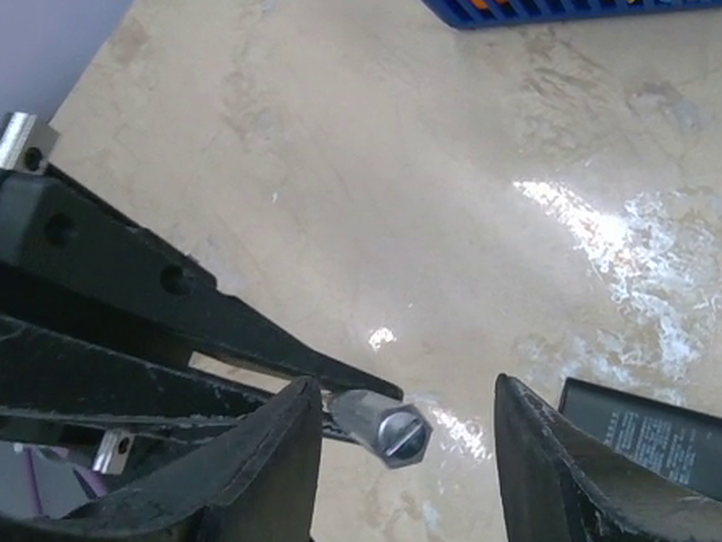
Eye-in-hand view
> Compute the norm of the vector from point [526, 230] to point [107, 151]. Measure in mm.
400 mm.
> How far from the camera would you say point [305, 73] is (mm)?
501 mm.
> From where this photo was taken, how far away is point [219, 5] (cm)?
56.8 cm.
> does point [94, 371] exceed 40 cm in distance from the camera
No.
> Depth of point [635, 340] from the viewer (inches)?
13.2 in.
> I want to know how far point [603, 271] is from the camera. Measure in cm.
35.3 cm.
